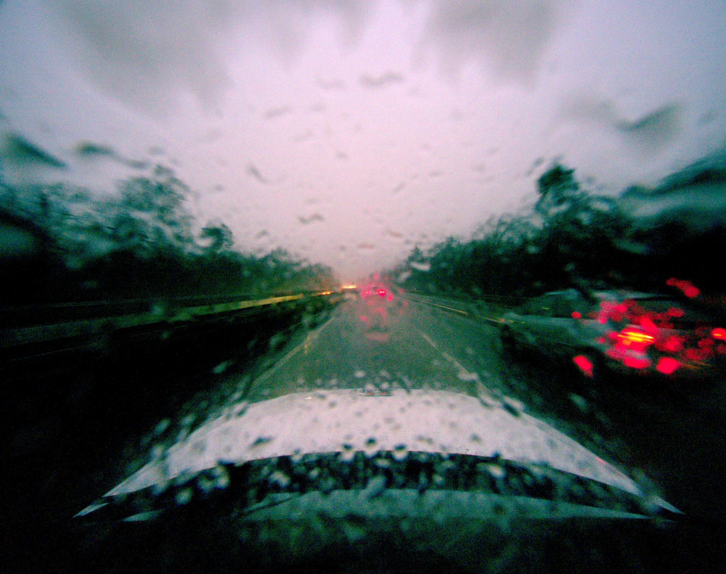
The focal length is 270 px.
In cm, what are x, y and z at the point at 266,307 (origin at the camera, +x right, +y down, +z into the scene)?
(-359, 77, 960)

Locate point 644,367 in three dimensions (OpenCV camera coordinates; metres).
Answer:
(3.21, 0.95, 3.16)

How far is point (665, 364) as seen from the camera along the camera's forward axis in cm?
286

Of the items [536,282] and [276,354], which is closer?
[276,354]

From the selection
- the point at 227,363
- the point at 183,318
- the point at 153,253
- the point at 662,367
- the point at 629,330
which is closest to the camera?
the point at 662,367

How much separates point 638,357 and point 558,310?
156 cm

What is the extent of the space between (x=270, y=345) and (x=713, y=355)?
7785 millimetres

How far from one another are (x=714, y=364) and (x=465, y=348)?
416cm

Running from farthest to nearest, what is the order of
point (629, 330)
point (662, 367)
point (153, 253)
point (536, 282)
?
point (153, 253), point (536, 282), point (629, 330), point (662, 367)

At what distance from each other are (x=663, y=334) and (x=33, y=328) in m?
7.22

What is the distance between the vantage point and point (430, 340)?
7648 millimetres

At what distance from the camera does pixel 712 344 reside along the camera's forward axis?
269cm

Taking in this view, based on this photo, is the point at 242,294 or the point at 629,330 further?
the point at 242,294

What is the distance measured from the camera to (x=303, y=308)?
13331mm

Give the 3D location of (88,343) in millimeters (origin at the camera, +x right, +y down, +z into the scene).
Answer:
(-3887, 800, 3781)

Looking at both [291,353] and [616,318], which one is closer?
[616,318]

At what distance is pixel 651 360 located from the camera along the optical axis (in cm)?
314

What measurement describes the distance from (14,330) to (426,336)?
7.70 m

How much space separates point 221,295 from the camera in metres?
7.89

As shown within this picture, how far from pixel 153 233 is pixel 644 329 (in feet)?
183

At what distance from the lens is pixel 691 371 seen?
2.72m

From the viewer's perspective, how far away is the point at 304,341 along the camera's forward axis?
7.66 metres

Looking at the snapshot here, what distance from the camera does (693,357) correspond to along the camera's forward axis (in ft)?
9.00
